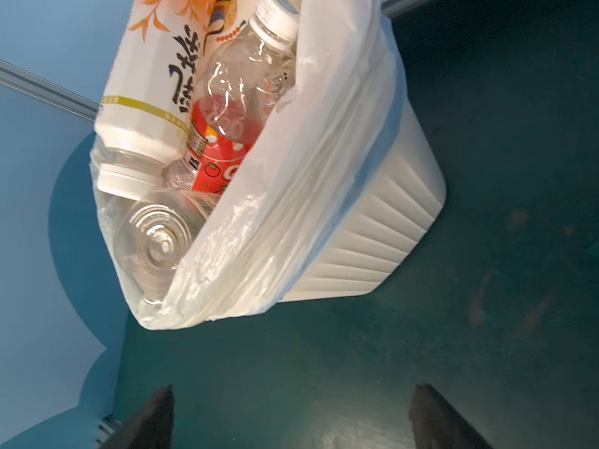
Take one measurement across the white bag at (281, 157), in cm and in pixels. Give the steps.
Real size ~ 19.3 cm
Edge pixels: (171, 328), (380, 4)
Size in the image = sqrt((380 - 171)**2 + (328 - 4)**2) = 386 px
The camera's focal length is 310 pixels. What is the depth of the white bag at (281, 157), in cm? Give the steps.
Depth = focal length * real size / size in the image = 310 * 19.3 / 386 = 15.5 cm
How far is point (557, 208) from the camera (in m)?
0.310
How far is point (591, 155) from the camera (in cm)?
30.0
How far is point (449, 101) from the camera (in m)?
0.391
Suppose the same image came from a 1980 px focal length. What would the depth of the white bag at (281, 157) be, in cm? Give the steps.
Depth = focal length * real size / size in the image = 1980 * 19.3 / 386 = 99.0 cm
